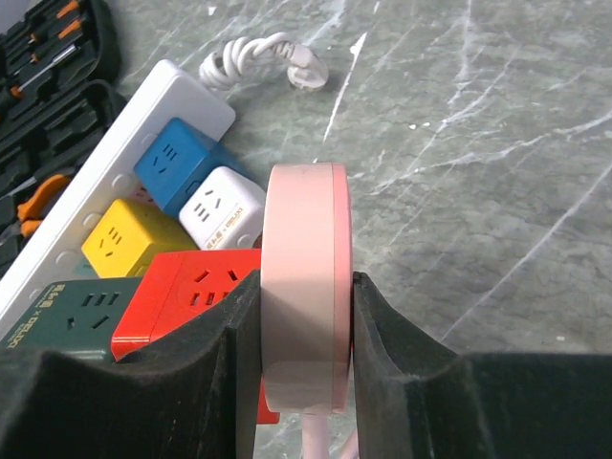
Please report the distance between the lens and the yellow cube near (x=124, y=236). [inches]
13.2 inches.

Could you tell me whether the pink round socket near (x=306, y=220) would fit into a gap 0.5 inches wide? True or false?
False.

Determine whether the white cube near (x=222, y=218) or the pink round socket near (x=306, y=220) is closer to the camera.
The pink round socket.

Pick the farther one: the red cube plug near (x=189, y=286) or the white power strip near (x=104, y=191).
The white power strip.

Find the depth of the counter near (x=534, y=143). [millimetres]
287 millimetres.

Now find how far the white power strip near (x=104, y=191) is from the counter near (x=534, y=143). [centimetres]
33.1 centimetres.

